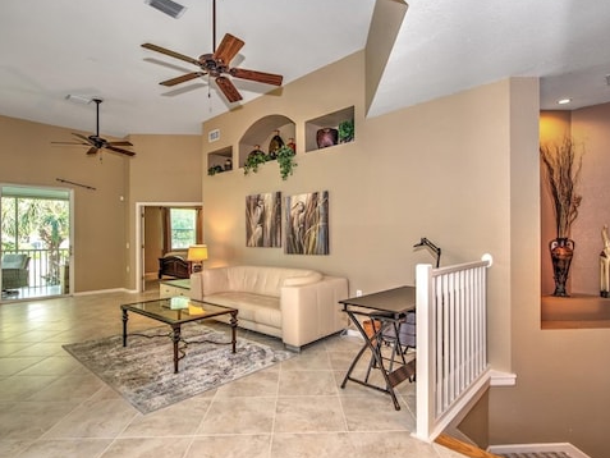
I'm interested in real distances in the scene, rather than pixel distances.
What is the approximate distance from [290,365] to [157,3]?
371 centimetres

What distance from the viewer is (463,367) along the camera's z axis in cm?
259

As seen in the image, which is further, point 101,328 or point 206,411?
point 101,328

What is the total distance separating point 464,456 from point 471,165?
8.07 ft

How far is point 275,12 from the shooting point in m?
3.33

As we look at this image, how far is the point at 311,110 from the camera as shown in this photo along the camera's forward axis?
4.64 meters

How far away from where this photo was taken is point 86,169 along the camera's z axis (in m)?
7.11

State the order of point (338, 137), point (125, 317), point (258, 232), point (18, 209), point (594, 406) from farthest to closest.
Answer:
1. point (18, 209)
2. point (258, 232)
3. point (338, 137)
4. point (125, 317)
5. point (594, 406)

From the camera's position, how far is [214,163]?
21.6ft

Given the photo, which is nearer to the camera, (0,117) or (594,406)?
(594,406)

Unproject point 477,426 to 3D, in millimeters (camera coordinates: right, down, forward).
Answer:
(1539, 1762, 2883)

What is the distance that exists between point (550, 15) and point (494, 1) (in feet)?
1.53

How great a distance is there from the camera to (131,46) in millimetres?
3973

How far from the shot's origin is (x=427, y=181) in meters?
3.54

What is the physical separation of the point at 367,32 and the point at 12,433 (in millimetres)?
4603

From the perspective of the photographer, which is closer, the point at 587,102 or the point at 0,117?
the point at 587,102

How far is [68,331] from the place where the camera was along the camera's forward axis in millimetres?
4336

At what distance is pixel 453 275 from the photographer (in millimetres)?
2401

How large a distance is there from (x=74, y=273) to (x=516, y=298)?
776cm

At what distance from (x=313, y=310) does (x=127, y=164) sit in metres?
6.20

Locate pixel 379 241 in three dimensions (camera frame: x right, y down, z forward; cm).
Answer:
(90, 15, 395)

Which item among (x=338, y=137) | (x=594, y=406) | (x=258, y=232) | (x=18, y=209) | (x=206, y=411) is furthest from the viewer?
(x=18, y=209)

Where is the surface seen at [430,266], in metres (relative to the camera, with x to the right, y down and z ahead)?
(0.77, 0.23, 2.00)
